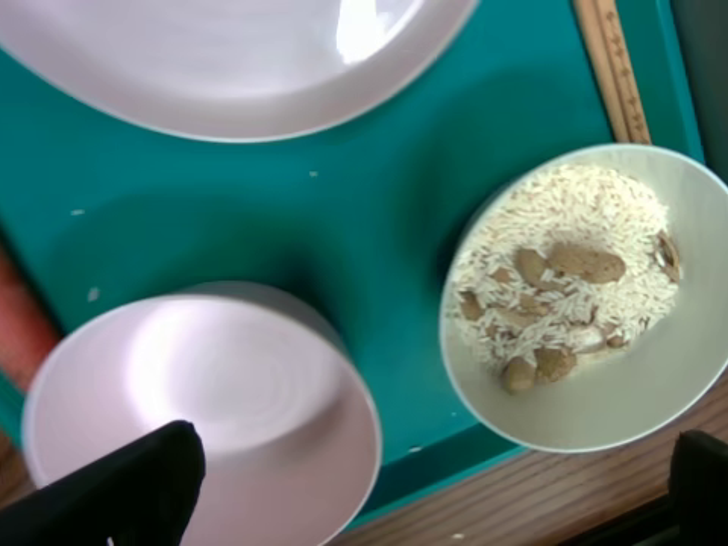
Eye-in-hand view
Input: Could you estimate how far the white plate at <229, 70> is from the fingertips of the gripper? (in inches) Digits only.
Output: 5.9
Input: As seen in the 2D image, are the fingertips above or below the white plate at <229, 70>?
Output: below
